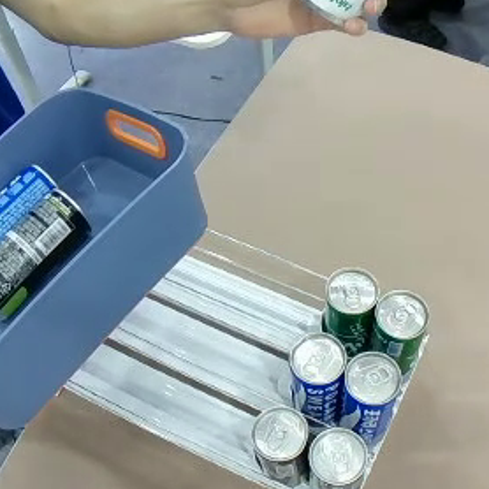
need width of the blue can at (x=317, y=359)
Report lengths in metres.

0.044 metres.

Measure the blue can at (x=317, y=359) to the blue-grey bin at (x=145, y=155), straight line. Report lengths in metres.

0.242 metres.

